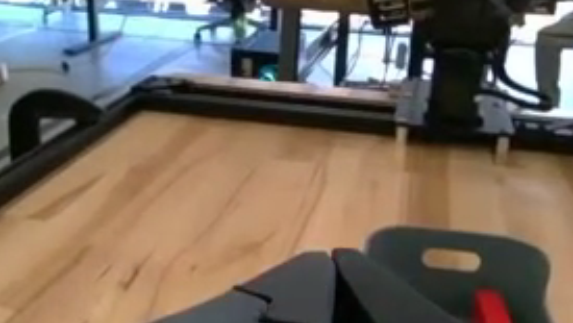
In terms of distance to the camera, which is greater: the surface at (403, 159) or the surface at (255, 313)?
The surface at (403, 159)
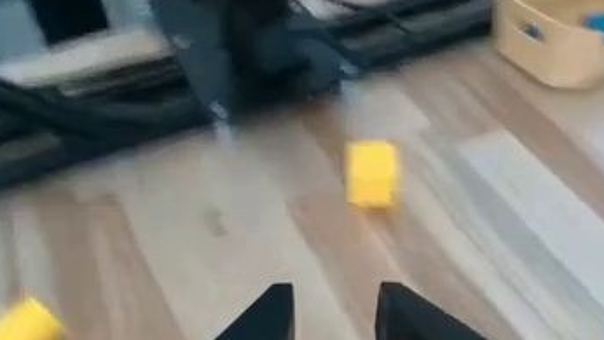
In terms of distance to the camera, which is greater: the surface at (100, 218) or the surface at (264, 75)?
The surface at (264, 75)
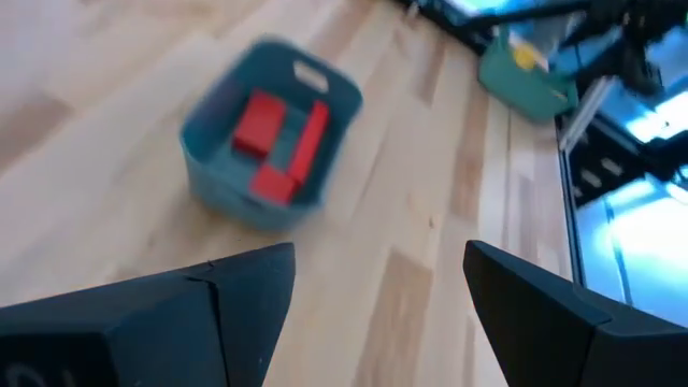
In terms of distance to the camera, which is greater: the surface at (531, 321) or the surface at (357, 23)?
The surface at (357, 23)
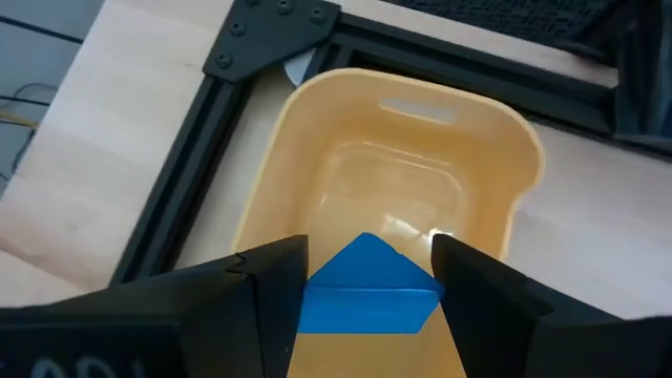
In terms of distance to the camera, which is greater: the surface at (46, 216) or the surface at (452, 266)?
The surface at (46, 216)
